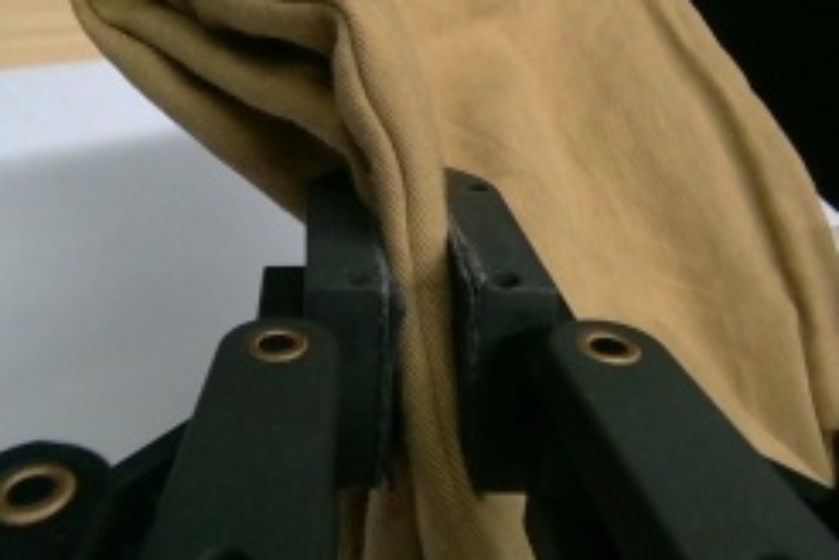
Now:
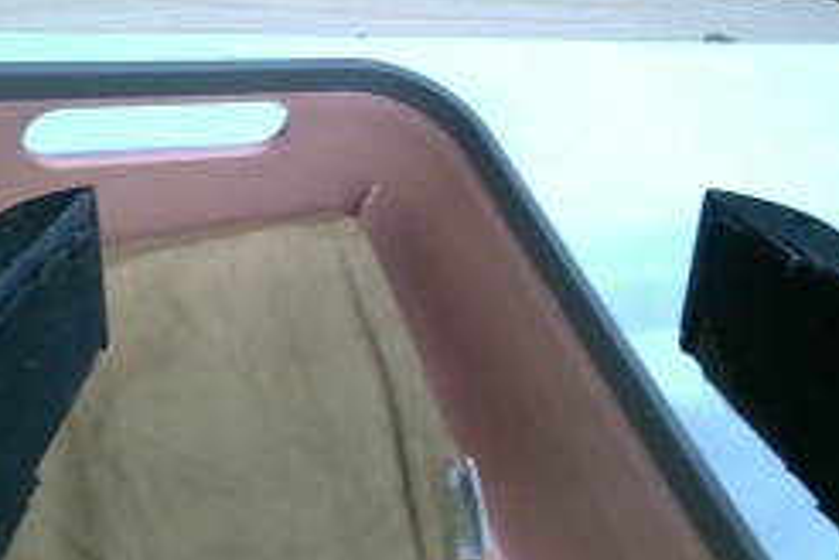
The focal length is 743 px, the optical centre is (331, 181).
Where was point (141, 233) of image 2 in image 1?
out of view
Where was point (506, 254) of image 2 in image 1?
out of view
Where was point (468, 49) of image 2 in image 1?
out of view
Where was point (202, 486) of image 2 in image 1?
out of view
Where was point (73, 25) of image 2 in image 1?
out of view
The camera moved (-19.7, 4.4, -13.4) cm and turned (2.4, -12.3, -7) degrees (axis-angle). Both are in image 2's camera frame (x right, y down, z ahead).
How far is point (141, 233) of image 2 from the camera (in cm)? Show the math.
Match in image 1: out of view, so can't triangulate
Depth by eye ≈ 26.3 cm
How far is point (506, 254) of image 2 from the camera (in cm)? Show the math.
Match in image 1: out of view, so can't triangulate
Depth by eye ≈ 23.2 cm
